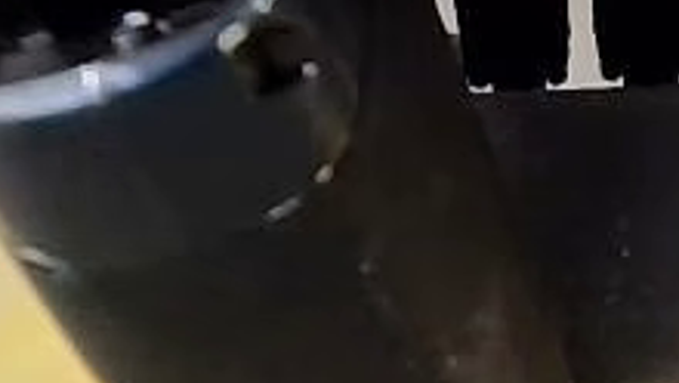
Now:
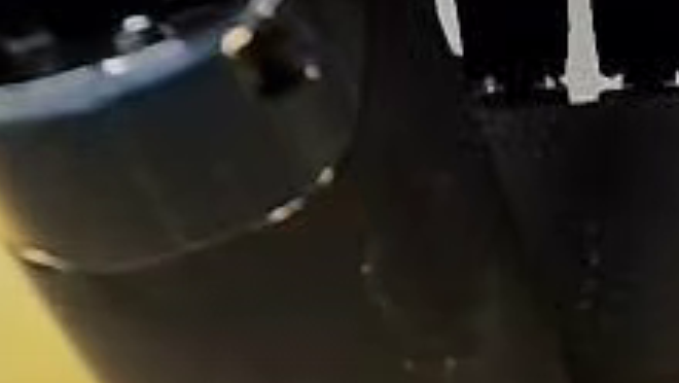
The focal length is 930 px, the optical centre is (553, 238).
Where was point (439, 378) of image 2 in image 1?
on the gripper
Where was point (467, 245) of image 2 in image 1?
on the gripper
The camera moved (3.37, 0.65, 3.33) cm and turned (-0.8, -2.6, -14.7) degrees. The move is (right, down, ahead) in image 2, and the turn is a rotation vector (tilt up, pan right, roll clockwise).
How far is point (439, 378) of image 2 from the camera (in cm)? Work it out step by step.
In image 1: it moves with the camera, so can't triangulate
Estimated depth ≈ 6.8 cm
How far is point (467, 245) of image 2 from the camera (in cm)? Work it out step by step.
In image 1: it moves with the camera, so can't triangulate
Estimated depth ≈ 6.8 cm
